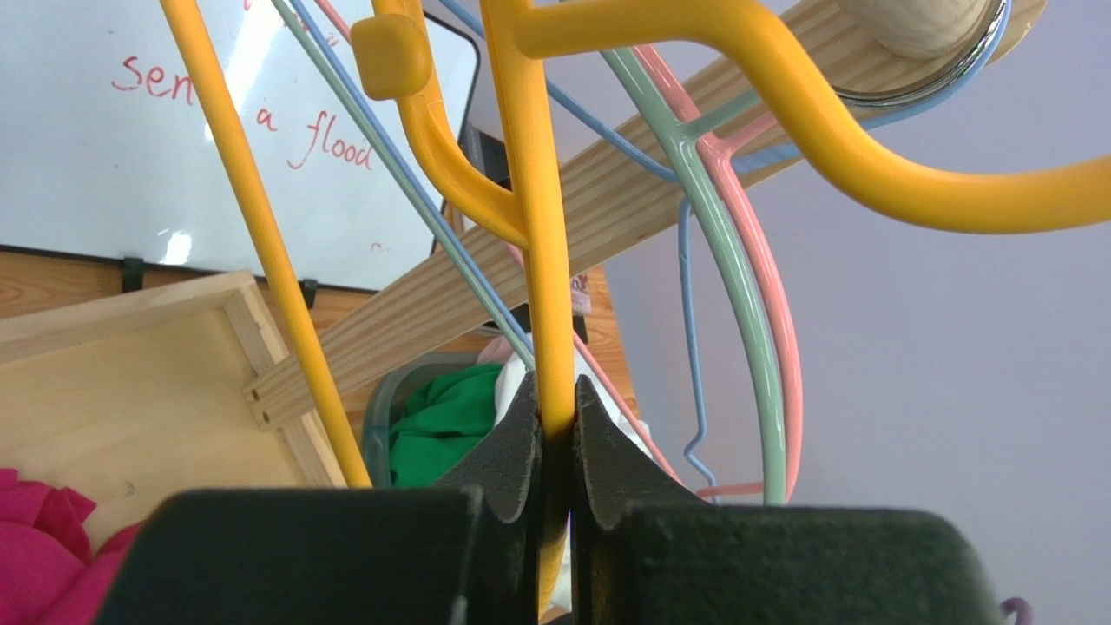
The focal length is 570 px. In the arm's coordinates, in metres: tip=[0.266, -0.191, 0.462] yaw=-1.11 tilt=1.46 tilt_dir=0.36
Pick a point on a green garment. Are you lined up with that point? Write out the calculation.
Green garment: at (445, 422)
Where the gripper would land, going straight down: (145, 557)
Error right in the picture ≈ 0.186 m
Error up in the picture ≈ 0.136 m
Picture right, in the arm's axes = (cos(yaw), sin(yaw)) = (cos(-1.11), sin(-1.11)) = (0.445, -0.896)
Picture up, in the arm's axes = (-sin(yaw), cos(yaw)) = (0.896, 0.445)
Move = error right * picture right + error up * picture up = 0.186 * (0.445, -0.896) + 0.136 * (0.896, 0.445) = (0.205, -0.106) m
Goal = tip + move = (0.266, -0.191) + (0.205, -0.106) = (0.471, -0.297) m
Length of the move = sqrt(0.205^2 + (-0.106)^2) = 0.231 m
Lined up (within 0.02 m)? 0.231 >= 0.02, so no
